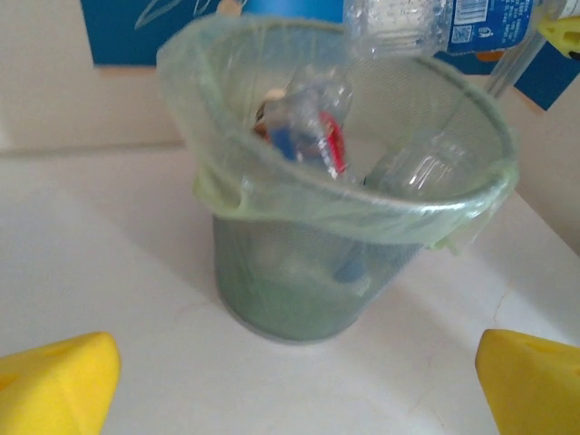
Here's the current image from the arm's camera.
Relative to the jaws, the side-to-side position of the bottle at (385, 27) is 2.6 inches to the right.
The scene depth at the bottle at (385, 27) is 10.1 inches.
To point straight at the bottle at (385, 27), the robot's hand shifts in its camera picture up.
